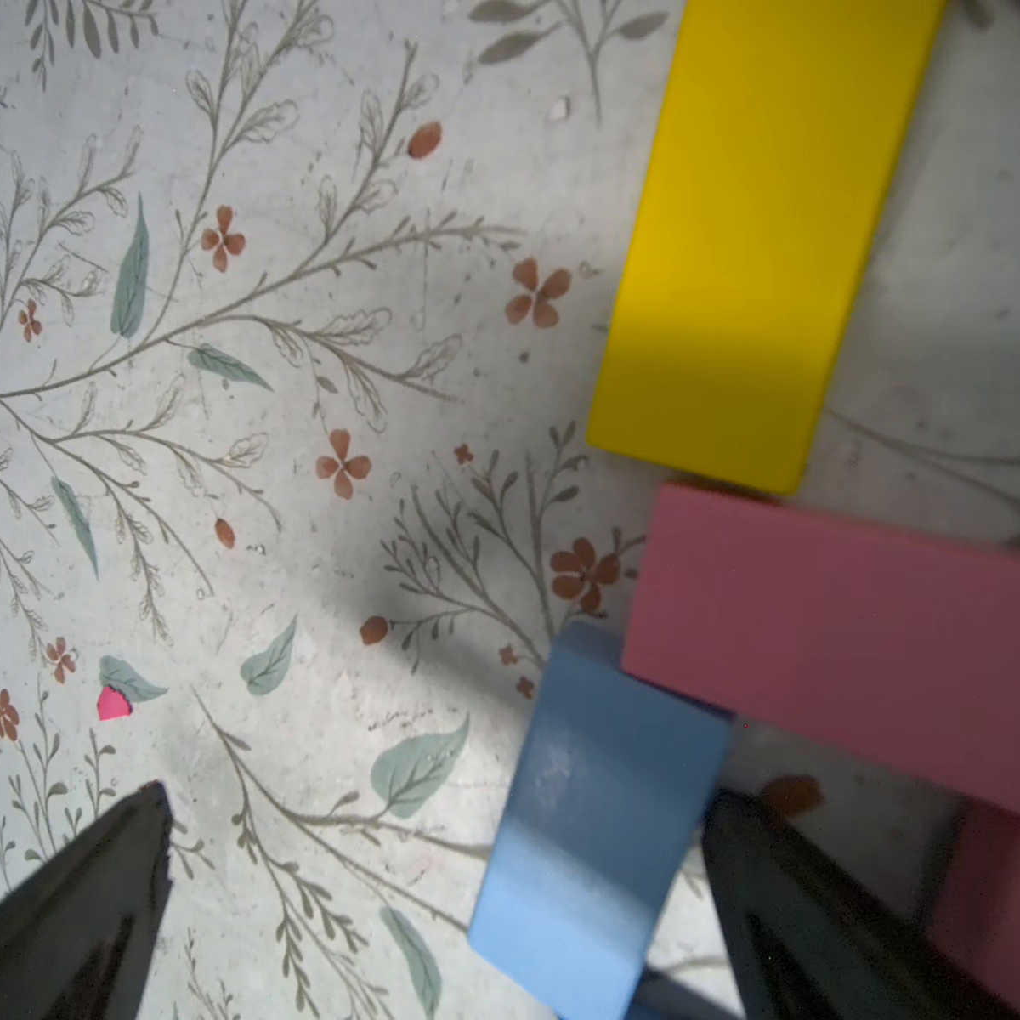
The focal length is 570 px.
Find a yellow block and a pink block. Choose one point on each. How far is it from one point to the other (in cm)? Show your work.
Yellow block: at (796, 79), depth: about 7.4 cm
Pink block: at (1017, 677), depth: about 6.9 cm
Difference in the image plane: about 7.5 cm
Depth difference = 7.4 - 6.9 = 0.5 cm
Straight-line distance = sqrt(difference in the image plane^2 + depth difference^2) = sqrt(7.5^2 + 0.5^2) = 7.5 cm
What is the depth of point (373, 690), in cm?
13.2
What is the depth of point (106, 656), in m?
0.178
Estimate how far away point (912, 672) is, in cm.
7.4
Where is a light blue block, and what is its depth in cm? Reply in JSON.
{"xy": [626, 749], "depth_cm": 9.2}
